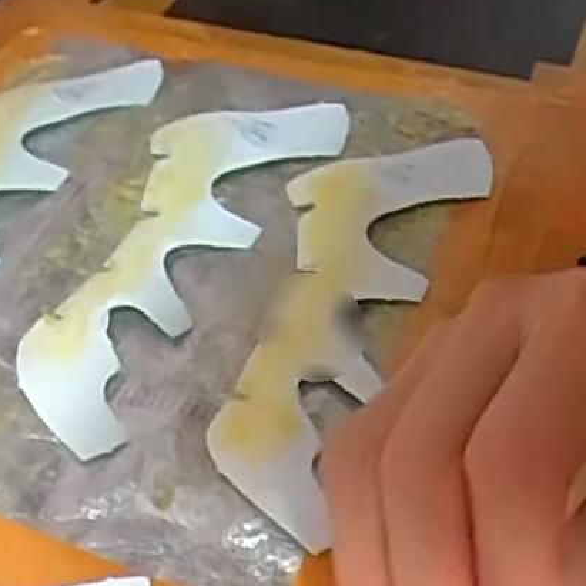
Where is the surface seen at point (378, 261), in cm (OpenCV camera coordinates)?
(3.6, -1.3, 40.0)

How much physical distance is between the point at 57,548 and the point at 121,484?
3.1 centimetres

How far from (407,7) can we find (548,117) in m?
0.152

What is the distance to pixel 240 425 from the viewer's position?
0.345m

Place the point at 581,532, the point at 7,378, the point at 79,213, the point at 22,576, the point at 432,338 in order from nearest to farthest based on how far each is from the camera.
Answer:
1. the point at 581,532
2. the point at 432,338
3. the point at 22,576
4. the point at 7,378
5. the point at 79,213

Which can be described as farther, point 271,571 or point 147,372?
point 147,372

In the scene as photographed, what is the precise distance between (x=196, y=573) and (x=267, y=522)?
29 millimetres

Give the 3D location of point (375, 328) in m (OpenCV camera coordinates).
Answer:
(0.033, 0.014, 0.387)

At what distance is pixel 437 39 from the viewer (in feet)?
1.980

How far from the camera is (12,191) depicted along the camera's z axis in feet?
1.415

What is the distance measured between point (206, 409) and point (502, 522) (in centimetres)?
18.4

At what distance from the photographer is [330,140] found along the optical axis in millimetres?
452

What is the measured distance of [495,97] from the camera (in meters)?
0.470

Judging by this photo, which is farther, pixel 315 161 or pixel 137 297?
pixel 315 161

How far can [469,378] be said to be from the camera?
0.688ft

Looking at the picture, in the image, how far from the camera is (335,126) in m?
0.457

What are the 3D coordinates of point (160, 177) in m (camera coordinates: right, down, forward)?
(-0.061, -0.053, 0.435)

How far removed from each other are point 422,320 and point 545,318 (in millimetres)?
183

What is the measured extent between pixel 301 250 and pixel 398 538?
22.9 centimetres

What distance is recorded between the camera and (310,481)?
0.332m

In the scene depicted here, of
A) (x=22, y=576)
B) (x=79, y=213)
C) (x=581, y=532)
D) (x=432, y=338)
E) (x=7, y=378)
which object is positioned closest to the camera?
(x=581, y=532)

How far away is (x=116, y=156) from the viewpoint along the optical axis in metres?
0.447

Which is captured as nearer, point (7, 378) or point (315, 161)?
point (7, 378)
